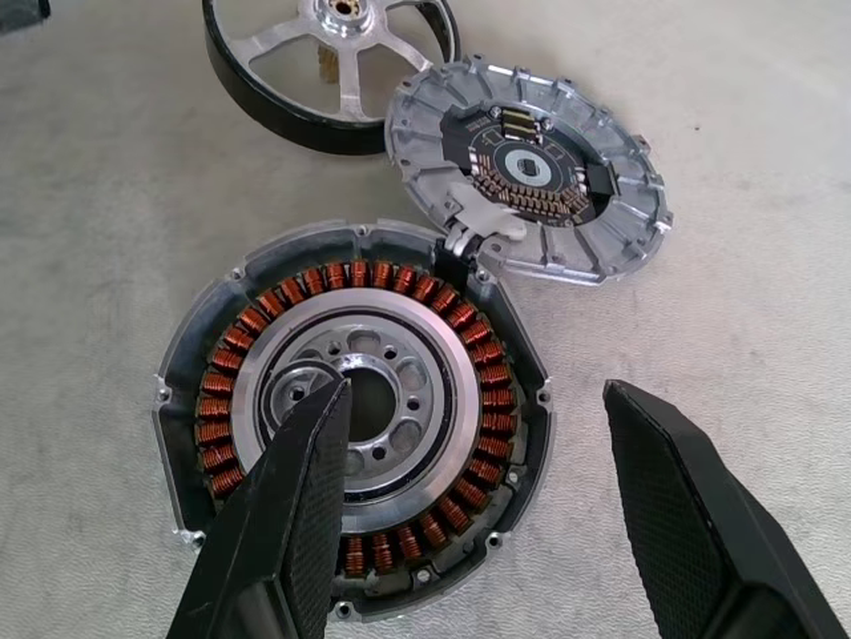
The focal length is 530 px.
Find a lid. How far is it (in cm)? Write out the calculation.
Position in the image: (509, 160)
Opposite edges: (386, 133), (668, 210)
Apparent size = sqrt((668 - 386)**2 + (210 - 133)**2) = 292 px
Actual size ~ 8.9 cm
Depth = focal length * actual size / apparent size = 530 * 8.9 / 292 = 16.2 cm
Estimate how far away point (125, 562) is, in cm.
12.8
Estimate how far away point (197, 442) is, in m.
0.117
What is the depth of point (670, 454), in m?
0.078
